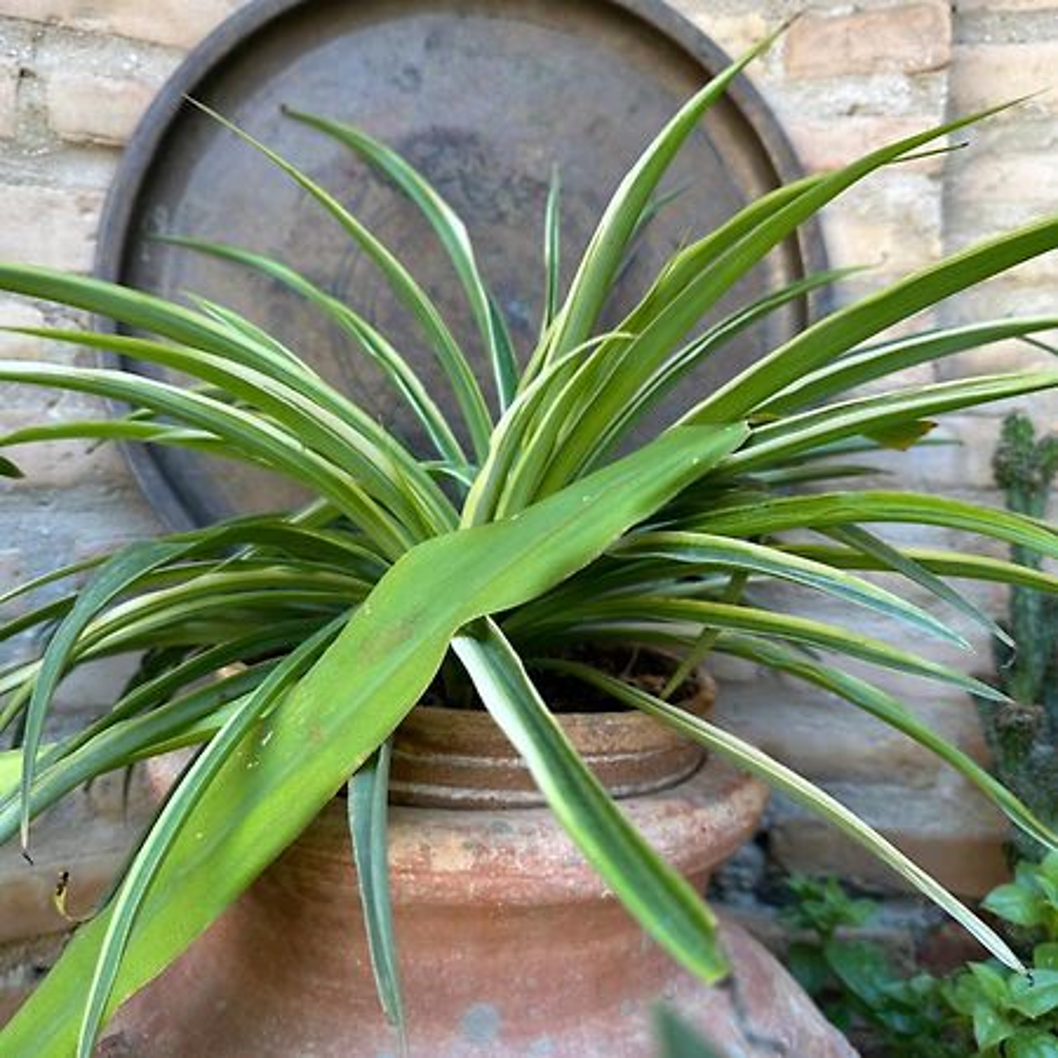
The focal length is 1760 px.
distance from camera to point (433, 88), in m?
Around 1.396 metres.
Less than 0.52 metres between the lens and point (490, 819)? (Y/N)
N.
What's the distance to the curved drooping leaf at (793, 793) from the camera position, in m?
Around 0.942 metres.
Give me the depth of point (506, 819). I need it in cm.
Around 94.2 centimetres.
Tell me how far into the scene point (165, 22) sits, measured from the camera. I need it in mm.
Around 1387 millimetres.
